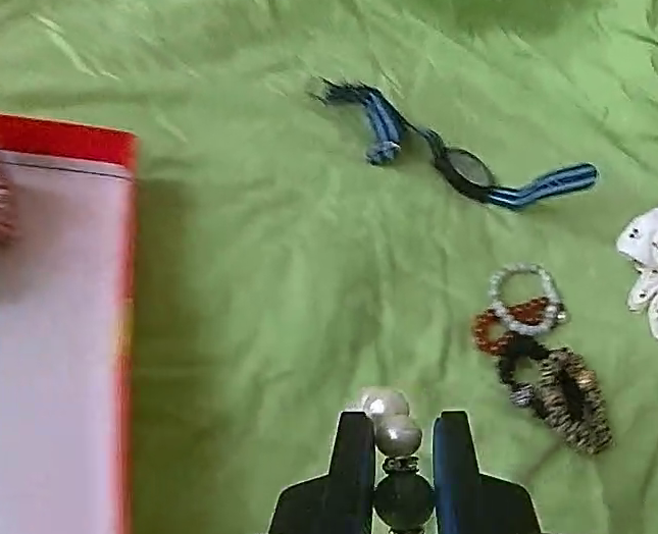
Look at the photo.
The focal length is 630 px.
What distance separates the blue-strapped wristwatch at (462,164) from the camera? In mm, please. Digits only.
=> 428
